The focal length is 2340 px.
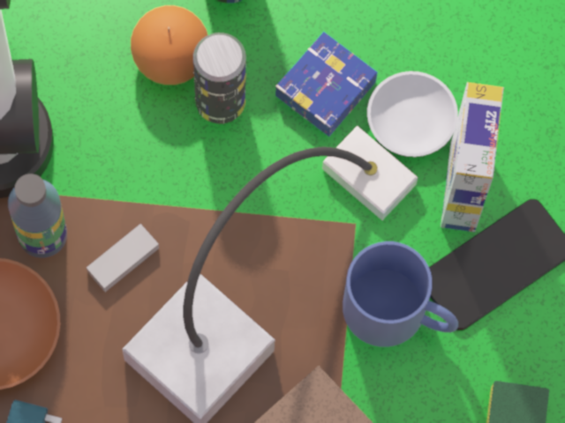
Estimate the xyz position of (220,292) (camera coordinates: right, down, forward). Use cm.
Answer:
(-6.3, 8.2, 237.4)

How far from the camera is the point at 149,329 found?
2360mm

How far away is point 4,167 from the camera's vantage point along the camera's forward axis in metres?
2.423

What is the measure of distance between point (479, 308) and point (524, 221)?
0.107 meters

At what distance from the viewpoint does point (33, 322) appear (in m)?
2.404

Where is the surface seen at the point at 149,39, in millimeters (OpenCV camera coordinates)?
(-138, -179, 2430)

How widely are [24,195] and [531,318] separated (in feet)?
1.774

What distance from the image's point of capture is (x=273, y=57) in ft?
8.215

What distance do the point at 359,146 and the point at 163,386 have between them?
0.330m

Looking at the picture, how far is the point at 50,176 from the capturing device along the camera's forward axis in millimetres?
2459

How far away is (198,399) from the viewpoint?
7.673 feet

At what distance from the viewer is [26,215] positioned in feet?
7.602

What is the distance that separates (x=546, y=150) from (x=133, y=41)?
45.0 centimetres

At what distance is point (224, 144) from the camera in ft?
8.115
